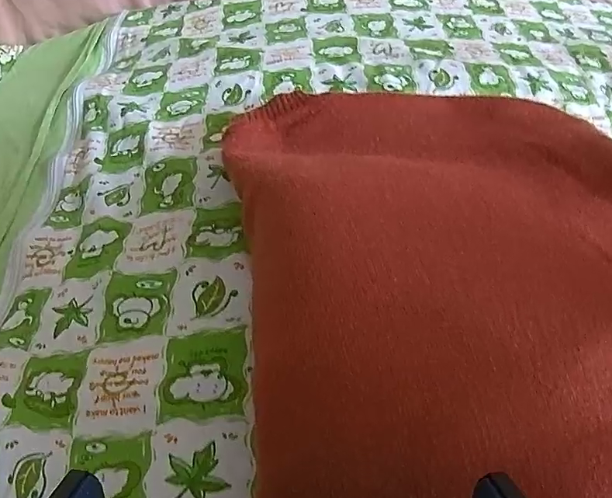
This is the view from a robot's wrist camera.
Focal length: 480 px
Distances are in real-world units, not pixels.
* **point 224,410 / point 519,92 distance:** 0.320 m.
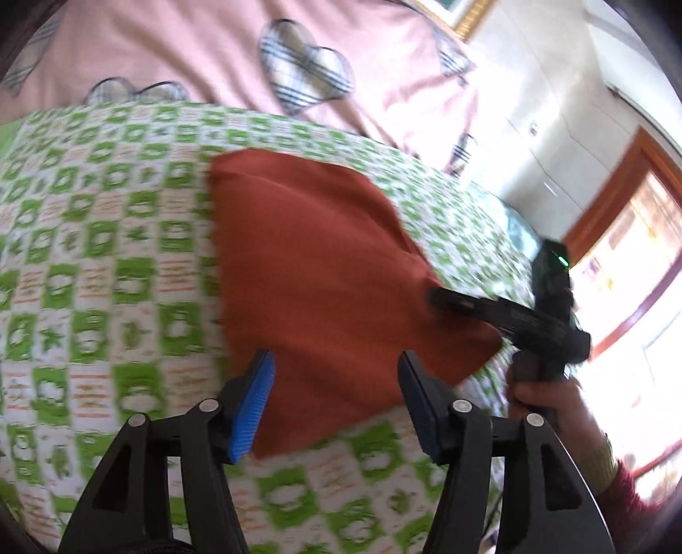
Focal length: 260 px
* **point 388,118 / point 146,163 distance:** 0.495 m.
